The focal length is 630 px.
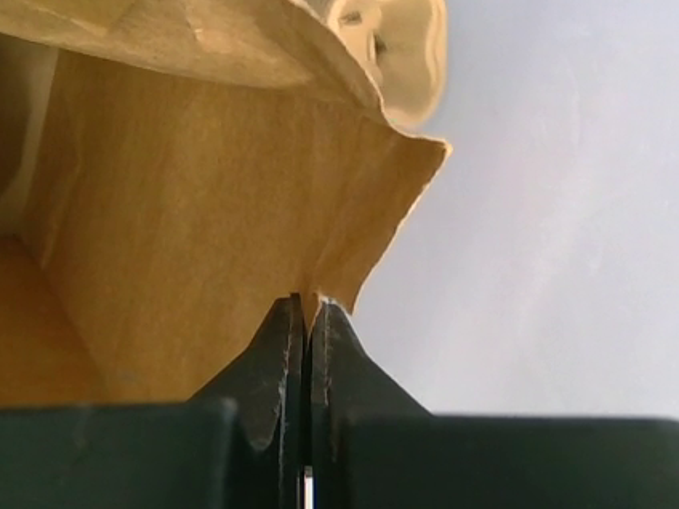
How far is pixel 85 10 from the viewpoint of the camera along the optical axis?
0.138m

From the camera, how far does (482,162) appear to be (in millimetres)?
466

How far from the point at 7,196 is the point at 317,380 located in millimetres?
282

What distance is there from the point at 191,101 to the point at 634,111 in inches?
12.28

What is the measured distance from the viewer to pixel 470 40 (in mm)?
499

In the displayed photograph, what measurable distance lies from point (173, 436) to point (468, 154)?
46.3 cm

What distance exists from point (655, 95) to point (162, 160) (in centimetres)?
32.1

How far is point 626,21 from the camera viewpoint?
413 mm

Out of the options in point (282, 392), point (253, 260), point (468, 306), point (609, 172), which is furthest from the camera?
point (468, 306)

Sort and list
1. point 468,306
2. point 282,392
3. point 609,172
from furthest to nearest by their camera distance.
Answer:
point 468,306, point 609,172, point 282,392

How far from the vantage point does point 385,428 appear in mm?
35

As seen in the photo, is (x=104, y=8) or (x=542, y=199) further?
(x=542, y=199)

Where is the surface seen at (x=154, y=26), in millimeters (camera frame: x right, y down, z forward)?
(-43, -52, 141)

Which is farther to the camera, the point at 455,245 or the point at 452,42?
the point at 452,42

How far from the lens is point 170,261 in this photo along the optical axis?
0.668 ft

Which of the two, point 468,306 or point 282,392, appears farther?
point 468,306

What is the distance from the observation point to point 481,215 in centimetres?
45.7

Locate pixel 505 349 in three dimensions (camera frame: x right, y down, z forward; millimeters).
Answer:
(110, 63, 423)

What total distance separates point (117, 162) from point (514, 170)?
0.977 feet

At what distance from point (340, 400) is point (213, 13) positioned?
0.094 meters

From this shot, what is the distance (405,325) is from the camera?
1.581 feet

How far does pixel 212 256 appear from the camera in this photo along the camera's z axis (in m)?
0.187

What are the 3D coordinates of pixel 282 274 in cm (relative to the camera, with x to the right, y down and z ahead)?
(-1.5, 0.5, 16.2)
